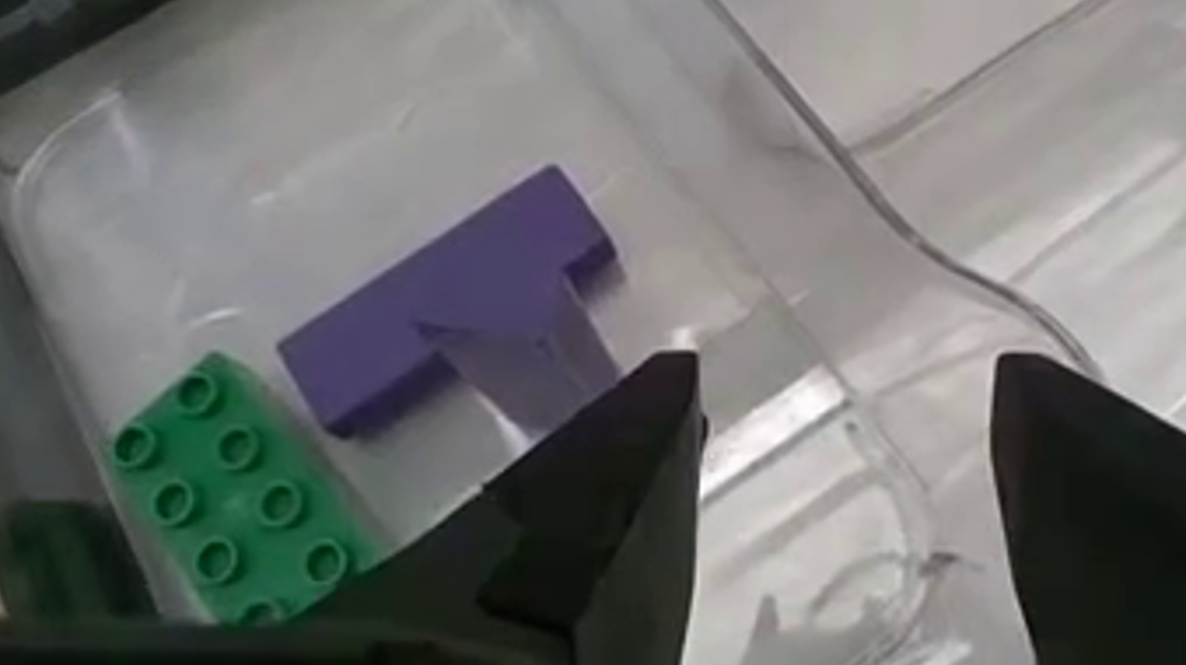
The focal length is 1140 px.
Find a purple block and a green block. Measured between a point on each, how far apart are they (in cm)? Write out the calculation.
Purple block: at (439, 295), depth ≈ 25.7 cm
Green block: at (229, 495), depth ≈ 23.7 cm
Offset in the image plane ≈ 5.7 cm
Depth offset = 25.7 - 23.7 = 2.0 cm
Distance = √(offset in the image plane² + depth offset²) = √(5.7² + 2.0²) = 6.0 cm
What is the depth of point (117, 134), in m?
0.301
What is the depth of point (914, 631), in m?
0.240
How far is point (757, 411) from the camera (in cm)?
26.1
